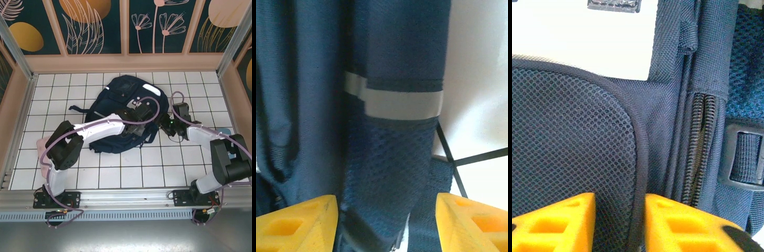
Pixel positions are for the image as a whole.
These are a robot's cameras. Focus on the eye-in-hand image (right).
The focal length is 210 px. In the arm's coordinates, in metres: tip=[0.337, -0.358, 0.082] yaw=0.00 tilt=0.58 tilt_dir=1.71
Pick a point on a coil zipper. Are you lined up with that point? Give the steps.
Coil zipper: pixel (701, 152)
Going straight down, the gripper lands at: (619, 202)
Offset right in the picture ≈ 0.040 m
Offset up in the picture ≈ 0.023 m
Picture right, in the arm's axes = (cos(yaw), sin(yaw)) = (cos(0.00), sin(0.00)) = (1.000, 0.000)
Picture up, in the arm's axes = (-sin(yaw), cos(yaw)) = (0.000, 1.000)
Move = offset right × picture right + offset up × picture up = 0.040 × (1.000, 0.000) + 0.023 × (0.000, 1.000) = (0.040, 0.023) m
Target = tip + move = (0.337, -0.358) + (0.040, 0.023) = (0.377, -0.335) m
Distance to move = √(0.040² + 0.023²) = 0.046 m
Lined up (within 0.02 m)? 0.046 ≥ 0.02, so no
